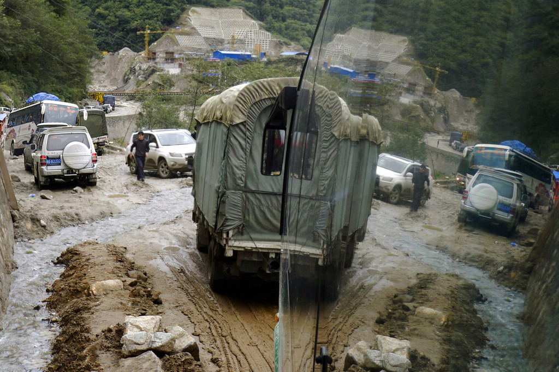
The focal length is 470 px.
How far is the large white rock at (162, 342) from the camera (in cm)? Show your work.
Edges: (150, 342), (175, 342)
Real size ≈ 28.2 cm
Apparent size = 175 - 150 = 25 px
Depth = focal length * real size / apparent size = 470 * 28.2 / 25 = 530.2 cm
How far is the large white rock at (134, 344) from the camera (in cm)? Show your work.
Edges: (120, 340), (150, 340)
Real size ≈ 33.8 cm
Apparent size = 150 - 120 = 30 px
Depth = focal length * real size / apparent size = 470 * 33.8 / 30 = 529.5 cm
